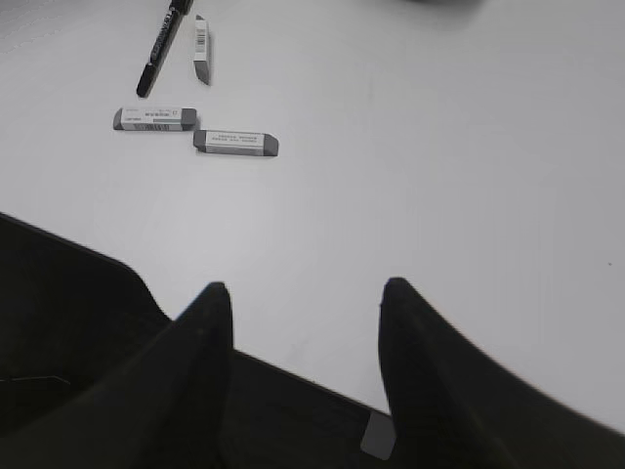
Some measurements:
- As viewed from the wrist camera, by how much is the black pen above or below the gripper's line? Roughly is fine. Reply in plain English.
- The black pen is 0.03 m up.
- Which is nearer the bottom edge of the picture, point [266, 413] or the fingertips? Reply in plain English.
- Point [266, 413] is closer to the bottom edge than the fingertips.
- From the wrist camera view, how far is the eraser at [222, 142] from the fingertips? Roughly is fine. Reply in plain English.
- Approximately 0.27 m.
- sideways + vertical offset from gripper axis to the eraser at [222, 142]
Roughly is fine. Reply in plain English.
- It's 0.06 m left and 0.03 m down in the gripper's frame.
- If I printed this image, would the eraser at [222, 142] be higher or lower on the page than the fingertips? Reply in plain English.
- The eraser at [222, 142] is higher in the image.
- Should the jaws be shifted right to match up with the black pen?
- no
